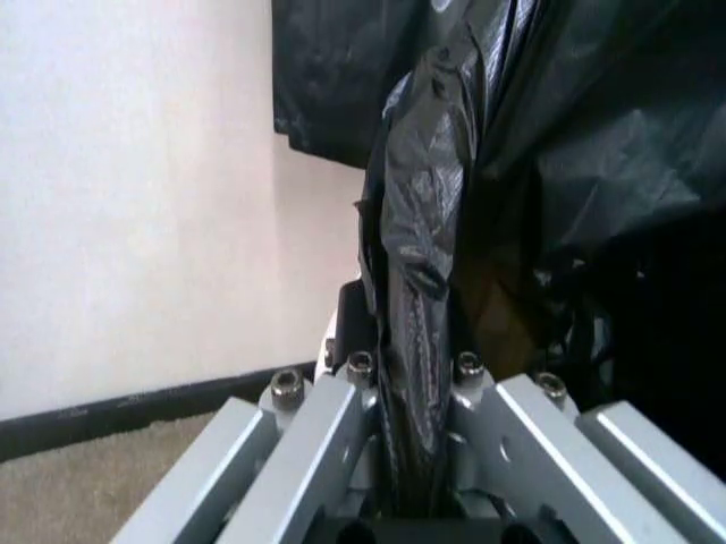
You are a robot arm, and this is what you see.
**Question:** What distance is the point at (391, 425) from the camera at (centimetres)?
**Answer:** roughly 9.1 centimetres

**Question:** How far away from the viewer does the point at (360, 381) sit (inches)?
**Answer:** roughly 3.7 inches

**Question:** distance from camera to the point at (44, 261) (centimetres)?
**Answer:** roughly 37.1 centimetres

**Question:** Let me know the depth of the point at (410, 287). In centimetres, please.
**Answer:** roughly 9.6 centimetres

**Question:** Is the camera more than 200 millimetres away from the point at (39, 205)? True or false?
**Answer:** true

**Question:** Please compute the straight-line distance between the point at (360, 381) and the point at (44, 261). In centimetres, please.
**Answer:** roughly 42.8 centimetres

